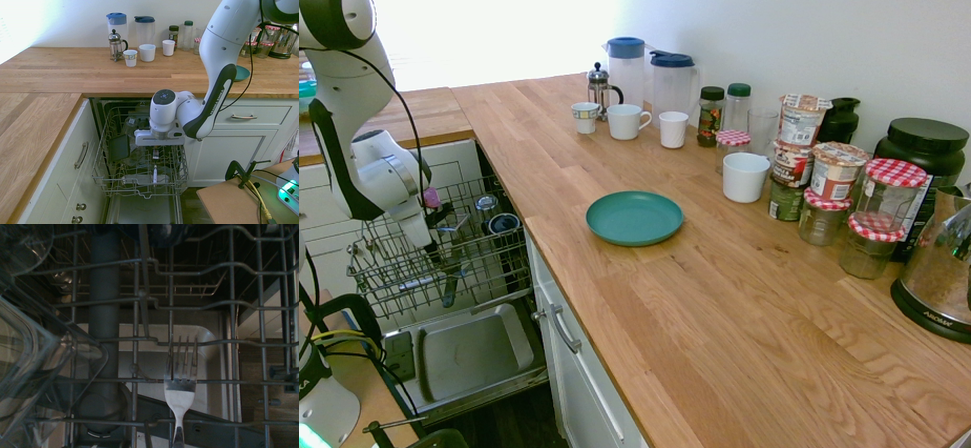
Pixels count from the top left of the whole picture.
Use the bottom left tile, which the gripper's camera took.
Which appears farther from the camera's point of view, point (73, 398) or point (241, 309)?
point (241, 309)

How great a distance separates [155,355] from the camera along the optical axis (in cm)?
65.4

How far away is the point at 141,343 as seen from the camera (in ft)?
2.166

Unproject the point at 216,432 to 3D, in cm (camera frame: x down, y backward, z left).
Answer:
(9.1, -26.0, -6.1)

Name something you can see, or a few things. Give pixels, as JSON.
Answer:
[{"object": "fork", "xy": [180, 378]}]

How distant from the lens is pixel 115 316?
24.3 centimetres

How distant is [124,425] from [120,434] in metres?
0.030

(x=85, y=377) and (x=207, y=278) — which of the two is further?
(x=207, y=278)

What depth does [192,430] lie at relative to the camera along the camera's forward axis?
25.9 cm

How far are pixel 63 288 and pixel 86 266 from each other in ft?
1.336

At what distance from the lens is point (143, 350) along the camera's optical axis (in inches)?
25.88

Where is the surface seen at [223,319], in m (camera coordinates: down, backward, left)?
(-0.030, -0.628, -0.162)

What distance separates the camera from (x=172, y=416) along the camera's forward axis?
0.253m

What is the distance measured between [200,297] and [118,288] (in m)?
0.409

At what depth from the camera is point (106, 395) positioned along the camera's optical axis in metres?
0.233

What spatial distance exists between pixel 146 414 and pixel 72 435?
6.6 cm

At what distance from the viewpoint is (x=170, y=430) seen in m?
0.250
